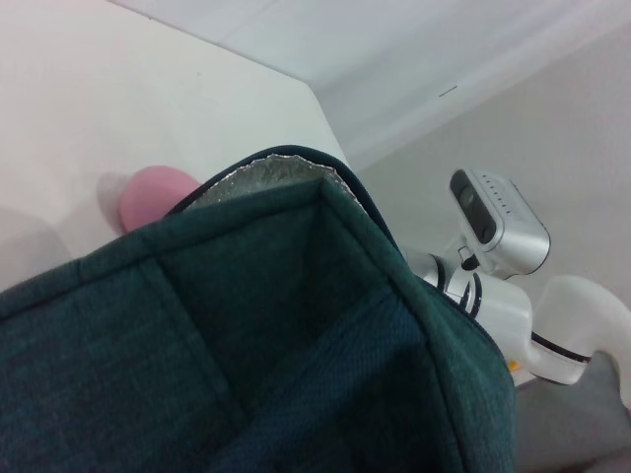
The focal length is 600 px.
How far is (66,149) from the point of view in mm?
387

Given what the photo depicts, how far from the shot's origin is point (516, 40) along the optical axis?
110.7 centimetres

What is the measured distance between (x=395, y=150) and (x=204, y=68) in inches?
41.90

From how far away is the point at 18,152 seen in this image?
35.1cm

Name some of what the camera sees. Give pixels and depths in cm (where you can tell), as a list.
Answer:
- bag (247,345)
- peach (153,193): 41.3 cm

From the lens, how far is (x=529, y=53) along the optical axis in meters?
1.251

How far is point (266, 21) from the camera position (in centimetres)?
63.4

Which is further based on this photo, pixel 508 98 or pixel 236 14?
pixel 508 98

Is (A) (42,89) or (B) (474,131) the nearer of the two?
(A) (42,89)

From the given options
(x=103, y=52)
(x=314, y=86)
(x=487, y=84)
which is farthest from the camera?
(x=487, y=84)

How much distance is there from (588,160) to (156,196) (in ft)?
4.440

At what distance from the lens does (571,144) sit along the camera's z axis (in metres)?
1.500

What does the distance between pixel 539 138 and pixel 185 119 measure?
1.205 meters

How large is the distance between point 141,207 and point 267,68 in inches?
15.79

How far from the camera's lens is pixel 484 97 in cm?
147.5

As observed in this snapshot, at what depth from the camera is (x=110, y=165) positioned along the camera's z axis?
419mm

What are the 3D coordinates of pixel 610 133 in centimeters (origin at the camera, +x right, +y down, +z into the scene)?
(73.0, -25.7, 146.9)

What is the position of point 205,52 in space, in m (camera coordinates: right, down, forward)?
(-0.107, -0.193, 0.624)
